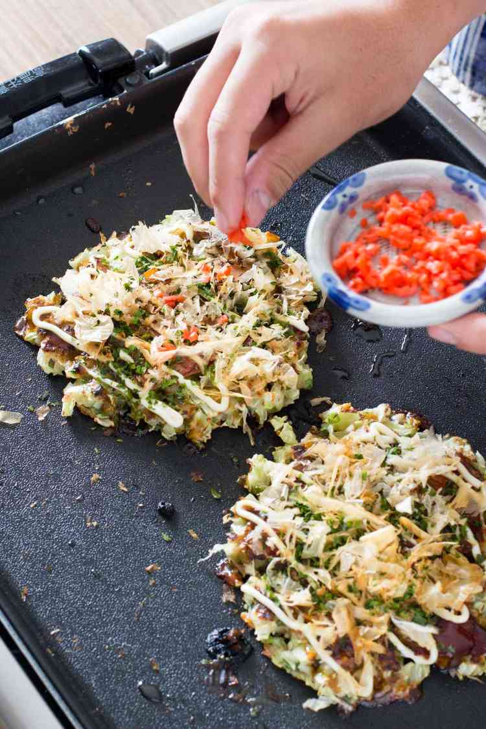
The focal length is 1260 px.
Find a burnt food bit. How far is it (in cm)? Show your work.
Pixel: (228, 645)
Edges: (206, 641), (252, 649)
Size in the image = sqrt((252 - 206)^2 + (649 - 641)^2) = 47 px
Actual size ≈ 2.1 cm
Distance from the camera = focal length * actual size / size in the image = 1260 * 2.1 / 47 = 56.3 cm
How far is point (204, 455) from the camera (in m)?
0.612
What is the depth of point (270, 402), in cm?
60.9
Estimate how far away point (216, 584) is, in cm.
58.2
